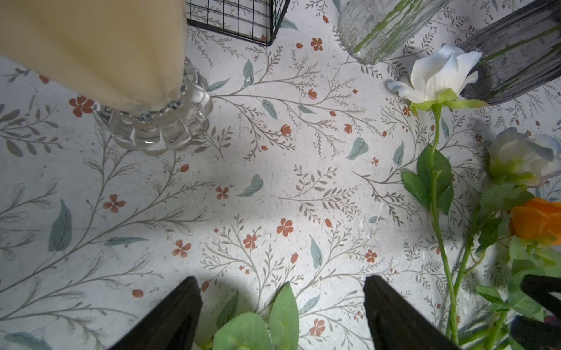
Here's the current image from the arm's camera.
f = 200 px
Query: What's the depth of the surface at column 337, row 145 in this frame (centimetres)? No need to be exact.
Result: about 22 centimetres
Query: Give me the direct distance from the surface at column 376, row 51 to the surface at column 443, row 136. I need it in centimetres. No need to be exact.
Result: about 15 centimetres
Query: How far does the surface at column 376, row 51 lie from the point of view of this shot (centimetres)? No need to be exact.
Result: about 23 centimetres
